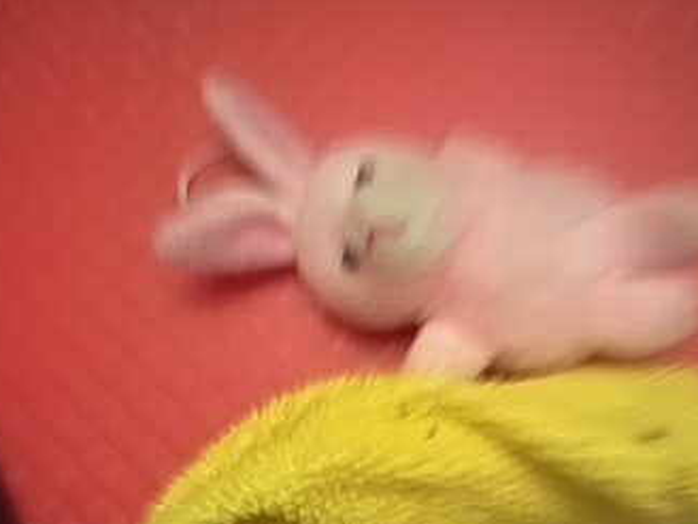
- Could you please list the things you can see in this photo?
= A pink plush bunny and a fluffy yellow cloth are on a red surface.
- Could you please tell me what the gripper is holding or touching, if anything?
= No gripper can be seen in the photo, so it doesn't show anything being held or touched by one.
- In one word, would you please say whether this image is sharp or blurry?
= Blurry
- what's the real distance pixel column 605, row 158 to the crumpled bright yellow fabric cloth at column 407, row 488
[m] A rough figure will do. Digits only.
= 0.09
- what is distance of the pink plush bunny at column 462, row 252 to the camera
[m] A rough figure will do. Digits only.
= 0.12
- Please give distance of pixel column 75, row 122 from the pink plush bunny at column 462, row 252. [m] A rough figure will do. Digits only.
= 0.11
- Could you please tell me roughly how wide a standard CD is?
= A standard CD is about 12 centimetres across.
